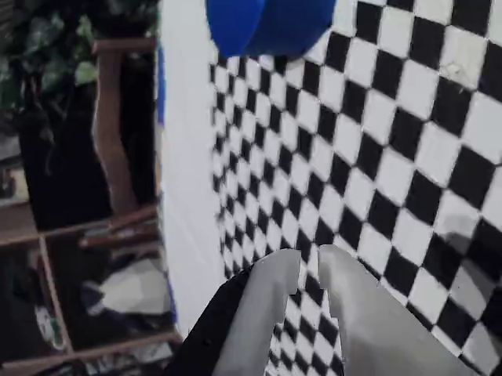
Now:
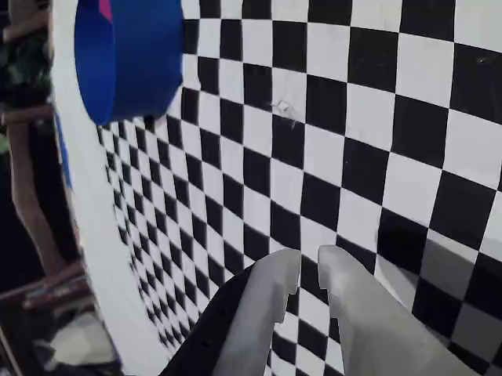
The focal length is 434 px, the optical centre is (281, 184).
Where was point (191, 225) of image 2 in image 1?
[307, 182]
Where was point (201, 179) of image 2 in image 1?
[334, 133]
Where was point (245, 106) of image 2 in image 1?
[407, 61]
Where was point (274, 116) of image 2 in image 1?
[440, 77]
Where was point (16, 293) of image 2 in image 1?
[76, 230]
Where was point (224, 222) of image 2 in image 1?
[351, 183]
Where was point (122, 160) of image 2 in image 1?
[236, 101]
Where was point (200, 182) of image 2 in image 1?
[331, 136]
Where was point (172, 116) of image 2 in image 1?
[312, 60]
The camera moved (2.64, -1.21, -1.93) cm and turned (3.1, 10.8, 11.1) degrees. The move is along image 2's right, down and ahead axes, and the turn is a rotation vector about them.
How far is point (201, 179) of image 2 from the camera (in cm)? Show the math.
In image 1: (334, 133)
Lens distortion: small
Corrected for the turn = (334, 133) rotated by (-3.1, -10.8, -11.1) degrees = (244, 155)
Parallax in x = 244 − 201 = 43 px
Pixels from centre = 244 − 281 = -37 px
Depth = (focal length × move right − pixels from centre × move ahead) / parallax = (434 × 2.64 − (-37) × (-1.93)) / 43 = (1145.76 − 71.41) / 43 = 1074.35 / 43 = 25.0 cm
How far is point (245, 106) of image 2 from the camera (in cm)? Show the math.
In image 1: (407, 61)
Lens distortion: too large to triangulate
Estimated depth ≈ 19.3 cm
